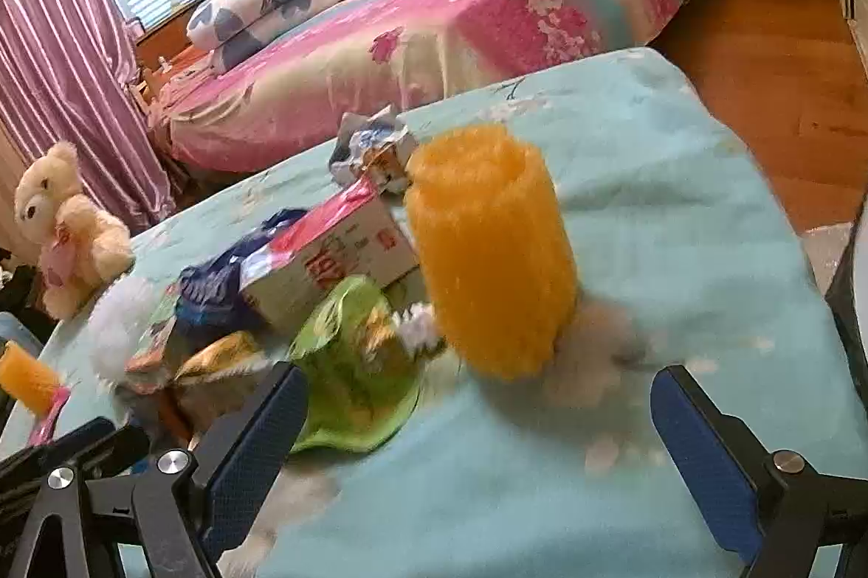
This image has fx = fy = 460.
width of the orange ribbed cylinder @ 480,202? Answer in a sentence.

It measures about 46 mm.

Need depth of the orange ribbed cylinder @ 480,202 from the camera. Answer in a sentence.

Its depth is about 124 mm.

What is the length of the orange ribbed cylinder @ 480,202 at its widest or tallest, whichever is longer? Tell me briefly.

Best guess, 84 mm.

